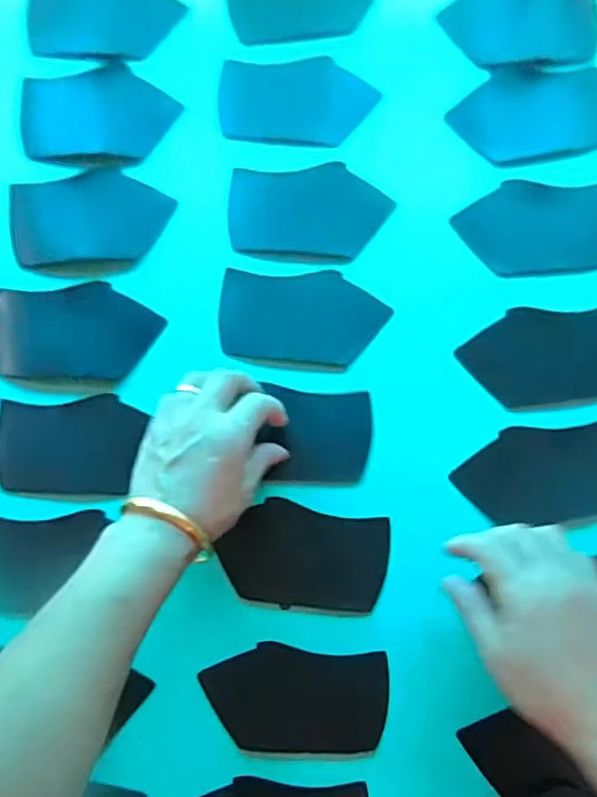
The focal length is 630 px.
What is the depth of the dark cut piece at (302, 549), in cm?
46.5
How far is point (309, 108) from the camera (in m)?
0.52
